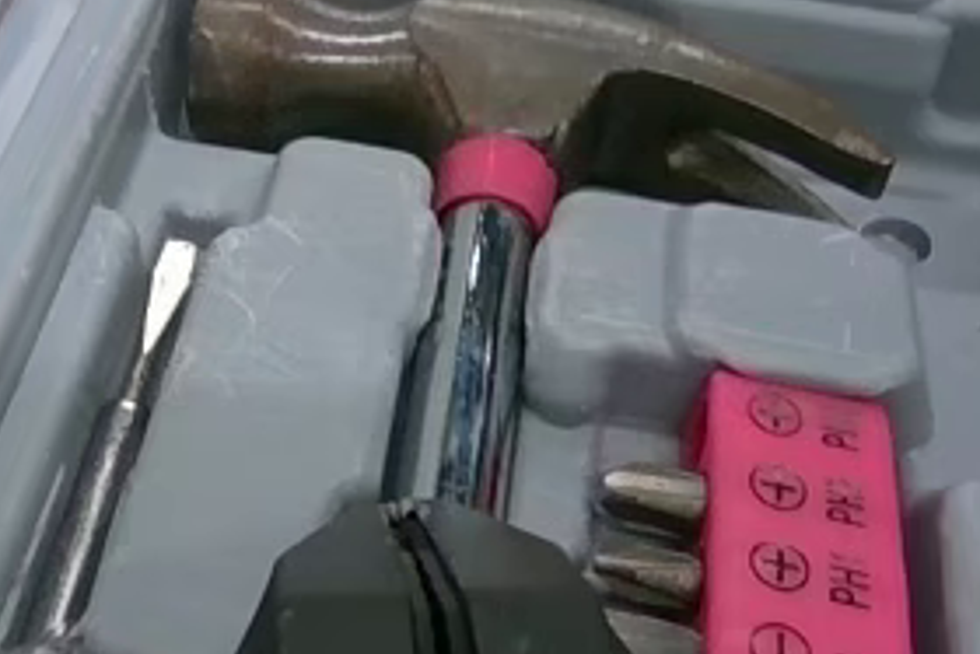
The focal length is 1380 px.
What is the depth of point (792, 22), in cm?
15.3
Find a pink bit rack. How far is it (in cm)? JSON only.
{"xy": [799, 624], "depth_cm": 10.9}
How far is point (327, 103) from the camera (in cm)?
14.8
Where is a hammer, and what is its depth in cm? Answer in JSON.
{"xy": [526, 68], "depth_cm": 14.6}
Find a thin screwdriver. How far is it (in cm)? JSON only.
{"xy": [71, 592], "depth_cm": 11.3}
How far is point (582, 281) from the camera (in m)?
0.13
